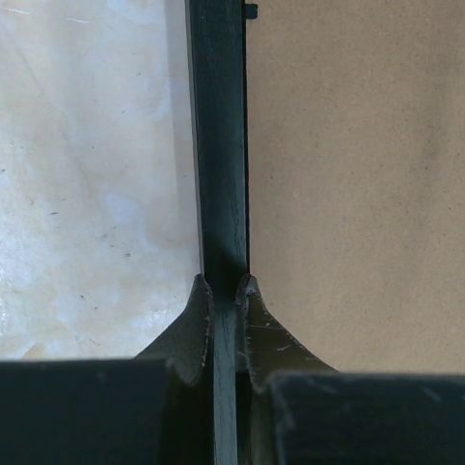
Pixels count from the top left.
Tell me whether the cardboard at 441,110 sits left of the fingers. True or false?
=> False
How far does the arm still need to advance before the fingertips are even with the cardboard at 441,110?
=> 0.05 meters
